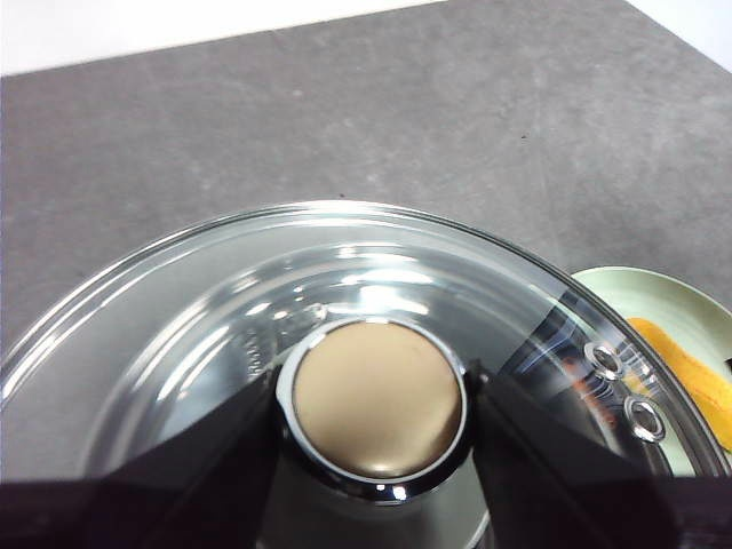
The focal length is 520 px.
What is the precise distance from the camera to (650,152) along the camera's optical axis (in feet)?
1.956

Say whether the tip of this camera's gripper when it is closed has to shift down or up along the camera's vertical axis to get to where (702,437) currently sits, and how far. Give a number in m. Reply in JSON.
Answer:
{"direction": "down", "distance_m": 0.021}

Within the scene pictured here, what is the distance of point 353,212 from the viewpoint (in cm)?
19.9

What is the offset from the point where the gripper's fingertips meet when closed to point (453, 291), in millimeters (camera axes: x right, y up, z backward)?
(28, 21, -54)

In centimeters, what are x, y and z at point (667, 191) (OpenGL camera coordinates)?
(31.2, 9.0, -55.8)

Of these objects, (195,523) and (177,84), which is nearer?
(195,523)

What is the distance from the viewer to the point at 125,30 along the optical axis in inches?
22.30

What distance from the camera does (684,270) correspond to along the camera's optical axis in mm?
490

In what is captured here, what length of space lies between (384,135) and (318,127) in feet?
0.235

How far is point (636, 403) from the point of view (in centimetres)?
16.2

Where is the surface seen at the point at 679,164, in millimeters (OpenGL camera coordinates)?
(345, 126, -591)

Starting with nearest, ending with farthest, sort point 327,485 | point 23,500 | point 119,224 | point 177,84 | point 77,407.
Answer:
point 23,500 < point 327,485 < point 77,407 < point 119,224 < point 177,84

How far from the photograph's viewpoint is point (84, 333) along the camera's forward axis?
16.1 cm

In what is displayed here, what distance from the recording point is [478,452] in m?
0.111

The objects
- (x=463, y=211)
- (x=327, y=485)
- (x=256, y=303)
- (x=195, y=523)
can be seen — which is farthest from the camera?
(x=463, y=211)

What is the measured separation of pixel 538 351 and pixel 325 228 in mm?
87

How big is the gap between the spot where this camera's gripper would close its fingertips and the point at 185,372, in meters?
0.066

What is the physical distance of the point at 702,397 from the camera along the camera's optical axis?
1.211ft

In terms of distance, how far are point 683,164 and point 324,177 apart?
408 mm

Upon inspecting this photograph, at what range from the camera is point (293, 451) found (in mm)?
103

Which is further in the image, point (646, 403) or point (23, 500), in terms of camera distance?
point (646, 403)

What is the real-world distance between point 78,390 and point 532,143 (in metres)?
0.535

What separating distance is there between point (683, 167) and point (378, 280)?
0.543m

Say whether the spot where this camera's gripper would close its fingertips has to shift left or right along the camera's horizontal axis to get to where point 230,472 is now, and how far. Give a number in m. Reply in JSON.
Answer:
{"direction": "left", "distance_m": 0.024}

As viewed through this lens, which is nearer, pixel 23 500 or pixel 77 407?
pixel 23 500

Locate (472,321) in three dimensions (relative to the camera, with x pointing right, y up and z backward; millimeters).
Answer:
(35, -16, -183)

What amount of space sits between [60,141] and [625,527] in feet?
1.870
